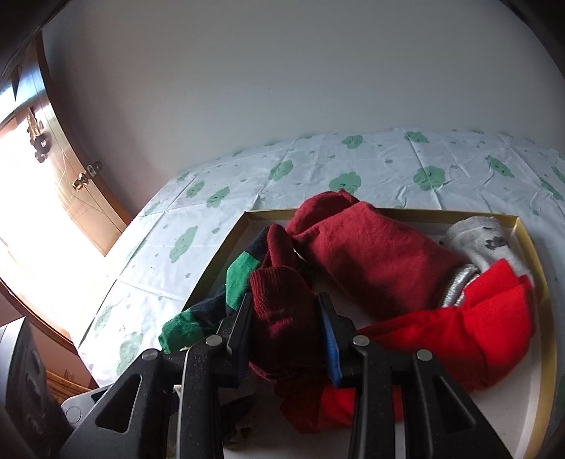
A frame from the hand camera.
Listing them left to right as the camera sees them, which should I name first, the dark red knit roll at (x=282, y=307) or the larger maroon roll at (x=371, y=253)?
The dark red knit roll.
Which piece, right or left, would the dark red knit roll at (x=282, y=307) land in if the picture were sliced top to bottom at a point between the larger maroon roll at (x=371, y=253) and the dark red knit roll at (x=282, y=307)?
Left.
